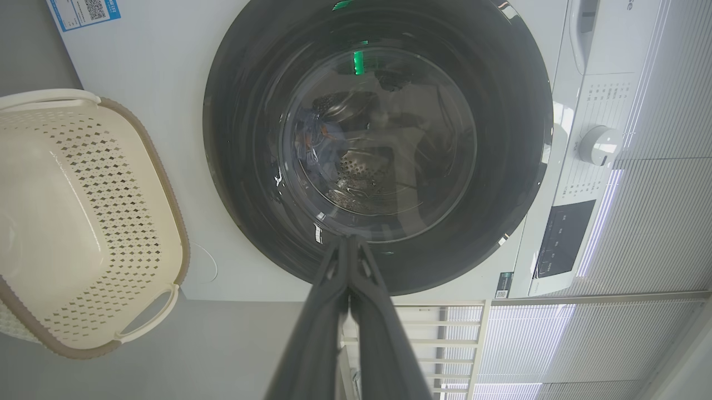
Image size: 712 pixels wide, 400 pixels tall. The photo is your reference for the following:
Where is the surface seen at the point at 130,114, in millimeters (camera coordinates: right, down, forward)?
(-308, -110, 356)

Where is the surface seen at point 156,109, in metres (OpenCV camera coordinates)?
(-0.303, -0.129, 0.398)

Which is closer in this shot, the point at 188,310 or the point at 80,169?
the point at 80,169

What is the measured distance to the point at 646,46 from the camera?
0.315m

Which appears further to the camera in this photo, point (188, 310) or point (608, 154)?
point (188, 310)

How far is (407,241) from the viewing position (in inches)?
17.30

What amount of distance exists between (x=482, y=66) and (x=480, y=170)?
0.448ft

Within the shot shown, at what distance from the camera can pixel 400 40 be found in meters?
0.334

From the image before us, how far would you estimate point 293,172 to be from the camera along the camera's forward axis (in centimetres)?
42.5

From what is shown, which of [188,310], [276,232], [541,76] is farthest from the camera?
[188,310]

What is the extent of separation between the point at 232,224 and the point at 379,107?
0.321 meters

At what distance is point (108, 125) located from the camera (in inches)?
13.83

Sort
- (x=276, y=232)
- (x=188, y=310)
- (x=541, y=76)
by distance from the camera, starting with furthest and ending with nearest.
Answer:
(x=188, y=310), (x=276, y=232), (x=541, y=76)

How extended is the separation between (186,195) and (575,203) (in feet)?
2.066

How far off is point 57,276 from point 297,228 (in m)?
0.346

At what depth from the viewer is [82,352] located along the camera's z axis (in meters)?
0.281

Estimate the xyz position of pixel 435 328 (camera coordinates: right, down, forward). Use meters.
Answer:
(0.460, 0.782, 1.552)

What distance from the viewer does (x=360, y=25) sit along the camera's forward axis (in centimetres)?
32.3

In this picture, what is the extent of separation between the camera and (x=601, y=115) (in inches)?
13.71

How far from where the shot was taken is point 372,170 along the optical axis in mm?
428

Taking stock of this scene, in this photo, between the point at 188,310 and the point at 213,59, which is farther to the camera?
the point at 188,310

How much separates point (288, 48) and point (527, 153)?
1.079ft

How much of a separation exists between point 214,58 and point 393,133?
256 millimetres
